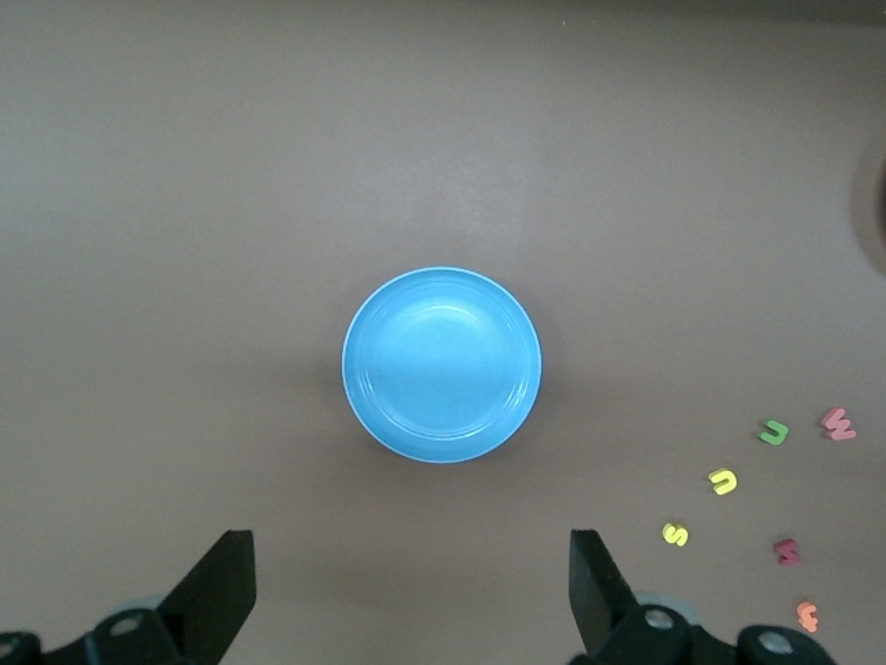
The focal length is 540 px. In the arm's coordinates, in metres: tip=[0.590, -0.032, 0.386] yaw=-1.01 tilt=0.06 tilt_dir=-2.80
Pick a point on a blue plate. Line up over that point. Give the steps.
Blue plate: at (440, 356)
Where the gripper would land: (442, 342)
Offset right in the image ≈ -0.002 m
Offset up in the image ≈ -0.014 m
Image right, in the arm's axes = (cos(yaw), sin(yaw)) = (cos(-1.01), sin(-1.01)) = (0.532, -0.847)
Image up, in the arm's axes = (-sin(yaw), cos(yaw)) = (0.847, 0.532)
Move = offset right × image right + offset up × image up = -0.002 × (0.532, -0.847) + (-0.014) × (0.847, 0.532) = (-0.013, -0.006) m
New position = tip + move = (0.590, -0.032) + (-0.013, -0.006) = (0.577, -0.038) m
Length of the move = √((-0.013)² + (-0.006)²) = 0.014 m
Lined up before moving (within 0.02 m)? 0.014 < 0.02, so yes
